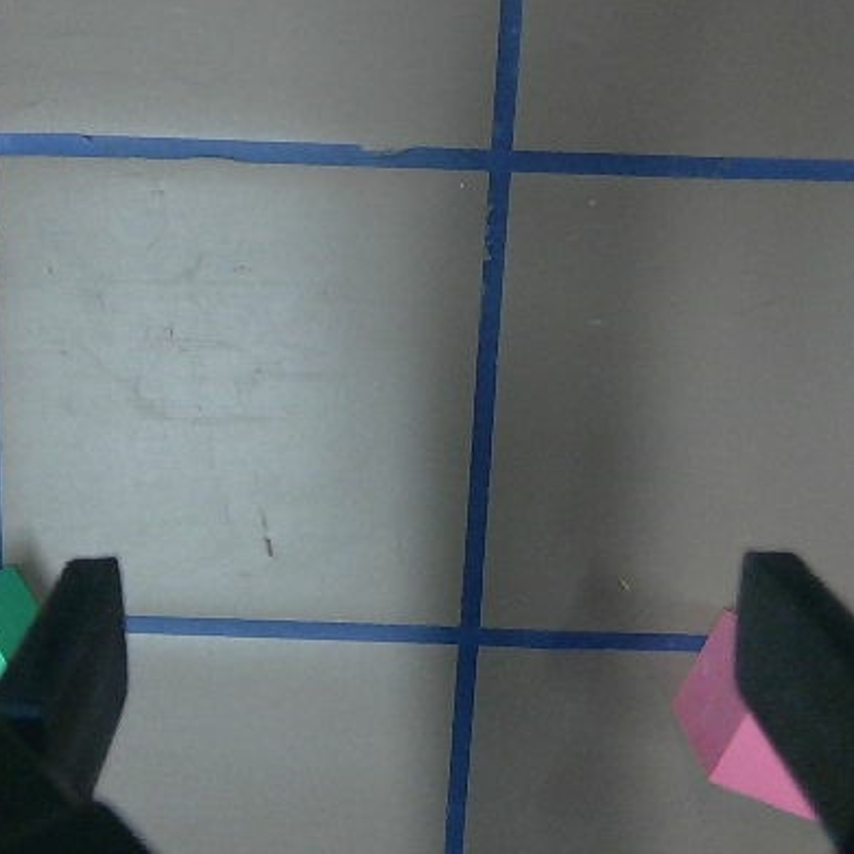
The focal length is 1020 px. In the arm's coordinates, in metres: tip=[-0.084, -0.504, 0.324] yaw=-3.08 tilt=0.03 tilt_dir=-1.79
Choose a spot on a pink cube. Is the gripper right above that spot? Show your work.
Pink cube: at (734, 750)
Spot straight below the gripper: (392, 284)
Gap right in the image ≈ 0.152 m
Gap up in the image ≈ -0.208 m
Image right, in the arm's axes = (cos(yaw), sin(yaw)) = (cos(-3.08), sin(-3.08)) = (-0.998, -0.062)
Image up, in the arm's axes = (-sin(yaw), cos(yaw)) = (0.062, -0.998)
Move = gap right × image right + gap up × image up = 0.152 × (-0.998, -0.062) + (-0.208) × (0.062, -0.998) = (-0.165, 0.198) m
Goal = tip + move = (-0.084, -0.504) + (-0.165, 0.198) = (-0.249, -0.306) m
Distance to move = √((-0.165)² + 0.198²) = 0.258 m
Lined up (within 0.02 m)? 0.258 ≥ 0.02, so no
